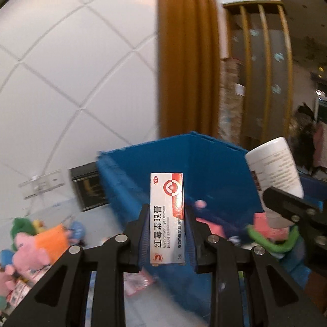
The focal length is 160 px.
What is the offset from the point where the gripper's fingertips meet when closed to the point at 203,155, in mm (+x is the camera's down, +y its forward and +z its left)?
(-73, 502, -164)

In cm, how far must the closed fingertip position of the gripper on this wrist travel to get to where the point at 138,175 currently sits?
47.3

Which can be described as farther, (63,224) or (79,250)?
(63,224)

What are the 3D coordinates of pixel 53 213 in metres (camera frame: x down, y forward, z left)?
(0.243, 0.595, 0.548)

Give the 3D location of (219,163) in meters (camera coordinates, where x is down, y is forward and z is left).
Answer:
(0.001, 0.569, -0.216)

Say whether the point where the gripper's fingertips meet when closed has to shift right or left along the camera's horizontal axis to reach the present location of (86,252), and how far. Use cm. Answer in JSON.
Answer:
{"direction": "left", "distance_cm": 4.3}

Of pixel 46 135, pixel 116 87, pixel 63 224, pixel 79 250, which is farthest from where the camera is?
pixel 116 87

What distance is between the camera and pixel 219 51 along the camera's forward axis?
2.807 ft

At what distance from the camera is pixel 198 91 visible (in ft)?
3.03

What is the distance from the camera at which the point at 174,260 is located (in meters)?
0.10

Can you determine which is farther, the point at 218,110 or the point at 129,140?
the point at 218,110

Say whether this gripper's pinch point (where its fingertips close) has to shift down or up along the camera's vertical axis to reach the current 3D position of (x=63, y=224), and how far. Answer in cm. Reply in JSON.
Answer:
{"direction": "down", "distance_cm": 19.7}

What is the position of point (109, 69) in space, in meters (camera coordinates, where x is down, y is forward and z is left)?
(-0.503, 0.684, 0.287)

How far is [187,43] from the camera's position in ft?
2.41

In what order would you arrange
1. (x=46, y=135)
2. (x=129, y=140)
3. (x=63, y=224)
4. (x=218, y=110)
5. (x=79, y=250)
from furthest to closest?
1. (x=218, y=110)
2. (x=129, y=140)
3. (x=46, y=135)
4. (x=63, y=224)
5. (x=79, y=250)

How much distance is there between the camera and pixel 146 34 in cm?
71.6

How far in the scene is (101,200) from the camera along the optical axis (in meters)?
0.66

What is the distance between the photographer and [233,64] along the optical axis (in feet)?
3.36

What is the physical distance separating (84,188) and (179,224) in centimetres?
61.3

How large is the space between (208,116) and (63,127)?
0.94m

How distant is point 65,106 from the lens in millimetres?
610

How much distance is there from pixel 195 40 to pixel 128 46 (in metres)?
0.41

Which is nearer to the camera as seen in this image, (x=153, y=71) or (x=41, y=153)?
(x=41, y=153)

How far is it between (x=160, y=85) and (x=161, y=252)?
0.92 m

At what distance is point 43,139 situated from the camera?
58.3 centimetres

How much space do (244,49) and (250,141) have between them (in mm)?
991

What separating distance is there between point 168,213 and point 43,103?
2.568 feet
